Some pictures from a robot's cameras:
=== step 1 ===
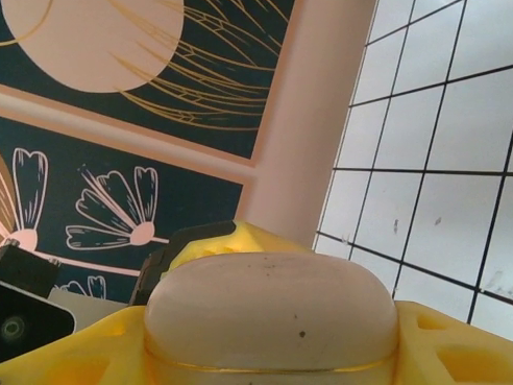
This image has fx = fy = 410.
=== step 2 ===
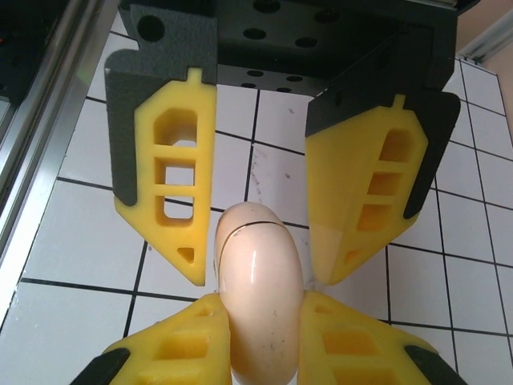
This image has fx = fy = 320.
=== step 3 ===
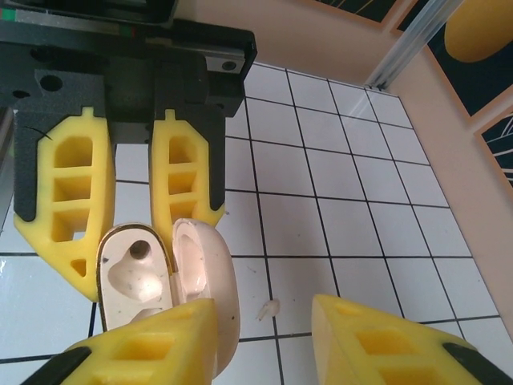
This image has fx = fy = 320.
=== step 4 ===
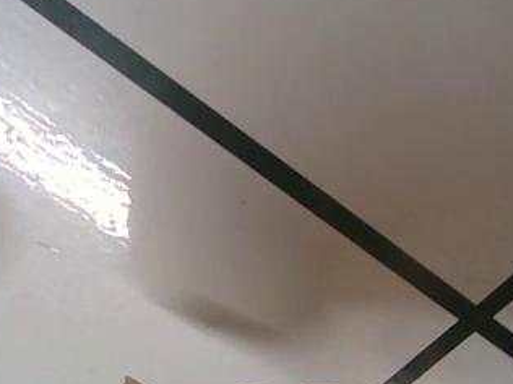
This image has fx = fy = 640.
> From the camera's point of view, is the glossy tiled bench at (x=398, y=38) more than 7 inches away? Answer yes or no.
No
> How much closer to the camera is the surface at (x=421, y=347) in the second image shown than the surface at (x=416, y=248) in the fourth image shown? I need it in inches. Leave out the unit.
1.7
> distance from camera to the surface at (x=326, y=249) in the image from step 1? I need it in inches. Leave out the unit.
23.4
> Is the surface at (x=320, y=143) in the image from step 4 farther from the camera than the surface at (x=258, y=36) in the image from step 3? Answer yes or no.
No
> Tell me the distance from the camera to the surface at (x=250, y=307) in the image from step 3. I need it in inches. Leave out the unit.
15.0
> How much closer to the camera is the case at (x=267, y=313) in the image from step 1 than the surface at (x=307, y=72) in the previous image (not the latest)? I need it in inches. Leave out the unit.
23.7
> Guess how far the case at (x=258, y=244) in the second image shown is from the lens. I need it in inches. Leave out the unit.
3.2
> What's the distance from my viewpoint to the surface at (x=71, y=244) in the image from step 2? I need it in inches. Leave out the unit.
11.9
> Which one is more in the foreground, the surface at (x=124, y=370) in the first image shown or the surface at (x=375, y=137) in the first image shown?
surface at (x=124, y=370) in the first image shown
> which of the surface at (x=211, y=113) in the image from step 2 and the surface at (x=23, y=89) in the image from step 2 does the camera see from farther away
surface at (x=23, y=89) in the image from step 2
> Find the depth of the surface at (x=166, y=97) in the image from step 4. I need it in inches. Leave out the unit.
3.7
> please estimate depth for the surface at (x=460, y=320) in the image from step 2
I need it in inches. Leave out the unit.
16.7
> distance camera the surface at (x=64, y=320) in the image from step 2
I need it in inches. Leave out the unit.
11.1
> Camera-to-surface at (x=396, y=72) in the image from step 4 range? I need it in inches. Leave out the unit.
3.6
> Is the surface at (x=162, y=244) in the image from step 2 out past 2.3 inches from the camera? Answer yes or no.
Yes
